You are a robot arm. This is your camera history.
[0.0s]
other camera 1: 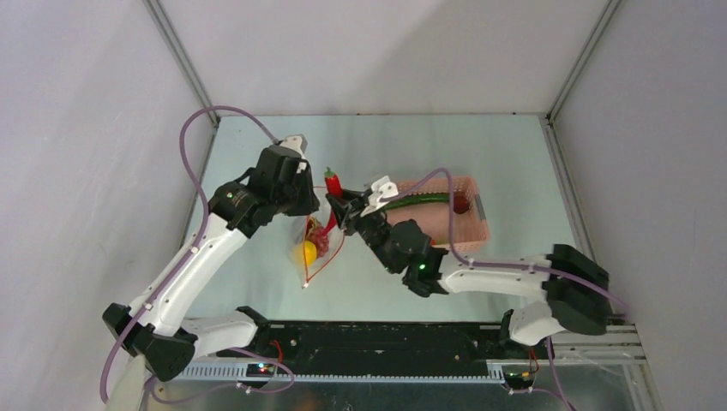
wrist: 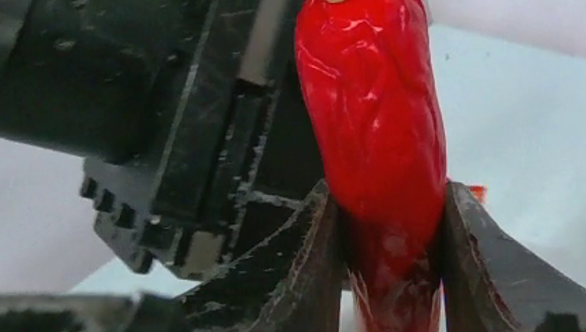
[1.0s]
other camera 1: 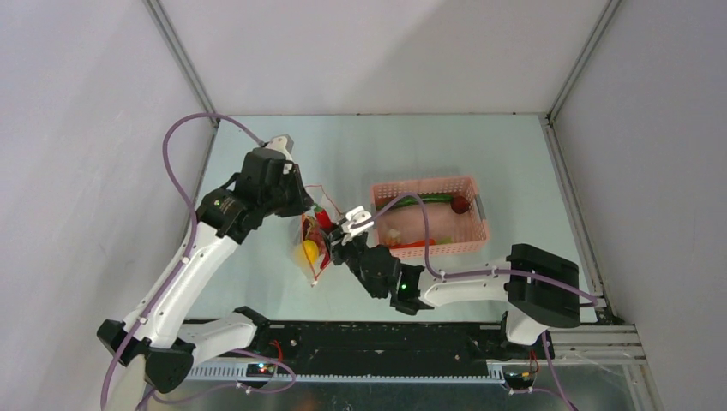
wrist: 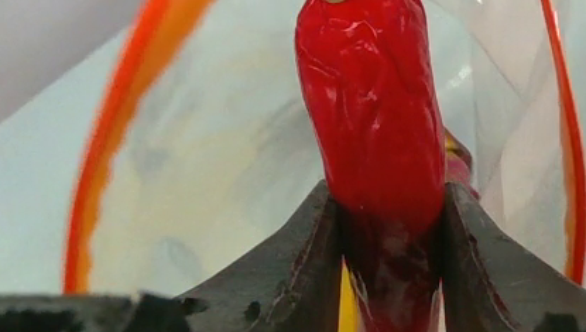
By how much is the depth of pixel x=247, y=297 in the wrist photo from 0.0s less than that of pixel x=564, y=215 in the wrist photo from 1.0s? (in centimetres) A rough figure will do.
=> 26 centimeters.
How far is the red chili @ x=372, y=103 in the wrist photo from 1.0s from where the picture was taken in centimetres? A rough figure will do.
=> 11 centimeters.
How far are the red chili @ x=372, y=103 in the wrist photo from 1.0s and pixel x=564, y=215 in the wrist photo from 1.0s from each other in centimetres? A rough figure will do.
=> 28 centimeters.
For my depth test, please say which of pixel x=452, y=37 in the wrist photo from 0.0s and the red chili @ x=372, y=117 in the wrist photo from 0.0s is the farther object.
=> Pixel x=452, y=37 in the wrist photo from 0.0s.
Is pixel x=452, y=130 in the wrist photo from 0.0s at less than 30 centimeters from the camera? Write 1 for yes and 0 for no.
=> 0
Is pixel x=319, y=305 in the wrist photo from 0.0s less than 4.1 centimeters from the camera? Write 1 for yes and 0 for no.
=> 0
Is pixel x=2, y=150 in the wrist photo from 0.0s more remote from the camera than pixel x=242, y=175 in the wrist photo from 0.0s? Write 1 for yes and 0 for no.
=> 1
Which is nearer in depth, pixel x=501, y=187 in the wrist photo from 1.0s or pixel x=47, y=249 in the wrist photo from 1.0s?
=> Pixel x=501, y=187 in the wrist photo from 1.0s.
